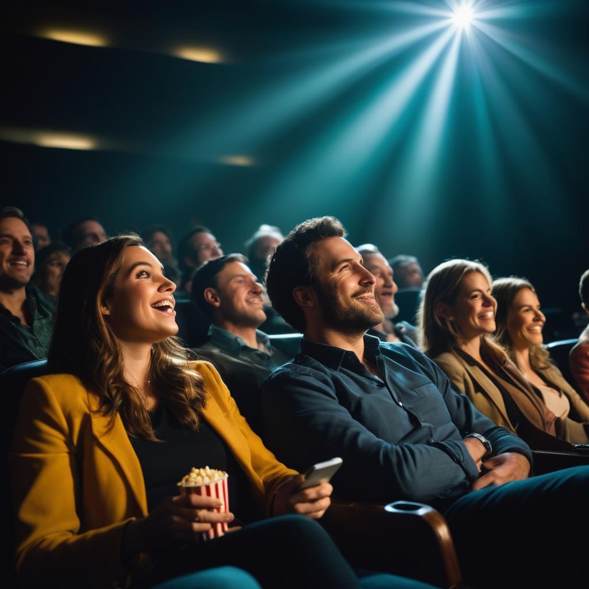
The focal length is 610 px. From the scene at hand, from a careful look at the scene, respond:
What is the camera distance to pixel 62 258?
289 cm

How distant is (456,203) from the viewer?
5.55 m

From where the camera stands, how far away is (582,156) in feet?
15.8

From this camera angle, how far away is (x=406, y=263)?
4438mm

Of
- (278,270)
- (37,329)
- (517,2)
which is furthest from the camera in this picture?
(517,2)

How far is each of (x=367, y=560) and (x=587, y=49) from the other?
14.4ft

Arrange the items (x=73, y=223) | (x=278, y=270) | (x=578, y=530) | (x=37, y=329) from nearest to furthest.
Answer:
(x=578, y=530)
(x=278, y=270)
(x=37, y=329)
(x=73, y=223)

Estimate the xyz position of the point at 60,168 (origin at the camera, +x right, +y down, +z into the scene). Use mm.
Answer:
(-1953, -1052, 5121)

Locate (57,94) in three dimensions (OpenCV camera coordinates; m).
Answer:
(-1.85, -1.57, 4.81)

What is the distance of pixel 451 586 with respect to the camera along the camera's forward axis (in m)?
1.07

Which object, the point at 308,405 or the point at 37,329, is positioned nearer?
the point at 308,405

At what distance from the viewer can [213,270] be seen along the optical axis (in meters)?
2.66

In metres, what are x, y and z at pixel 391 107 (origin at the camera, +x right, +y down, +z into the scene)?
(0.88, -1.71, 5.61)

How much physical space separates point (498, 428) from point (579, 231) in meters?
3.93

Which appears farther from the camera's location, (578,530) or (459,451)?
(459,451)

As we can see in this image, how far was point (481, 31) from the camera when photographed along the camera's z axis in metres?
4.80

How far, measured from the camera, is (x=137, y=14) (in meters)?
4.46

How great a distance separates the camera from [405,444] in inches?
51.7

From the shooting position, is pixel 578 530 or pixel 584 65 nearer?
pixel 578 530

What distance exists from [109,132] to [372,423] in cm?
444

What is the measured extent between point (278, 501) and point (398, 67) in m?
4.80

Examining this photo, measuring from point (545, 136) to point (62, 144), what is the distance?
3.95 meters

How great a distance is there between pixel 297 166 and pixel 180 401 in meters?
4.89
